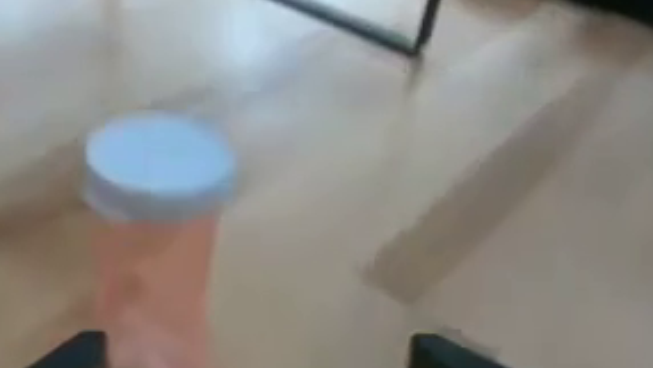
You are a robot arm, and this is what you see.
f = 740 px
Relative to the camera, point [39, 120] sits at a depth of 9.5 inches.
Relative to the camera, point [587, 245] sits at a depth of 9.5 inches.
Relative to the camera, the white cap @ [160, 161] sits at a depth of 4.8 inches.
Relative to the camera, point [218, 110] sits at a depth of 10.6 inches.
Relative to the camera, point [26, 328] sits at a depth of 6.6 inches.
